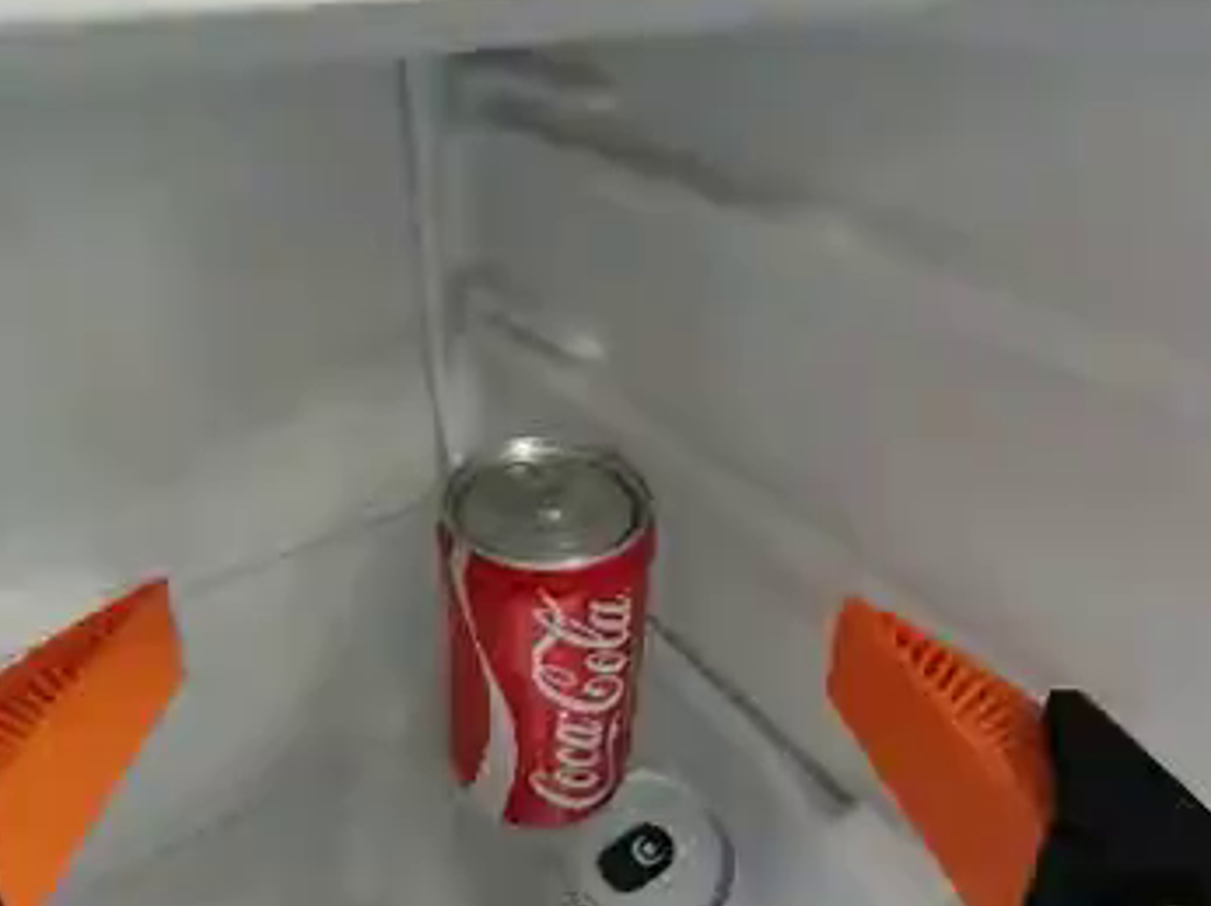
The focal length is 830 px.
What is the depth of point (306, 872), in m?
0.377
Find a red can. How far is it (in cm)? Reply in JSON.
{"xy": [547, 645], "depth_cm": 20.6}
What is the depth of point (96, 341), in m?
0.294
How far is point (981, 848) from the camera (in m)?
0.127
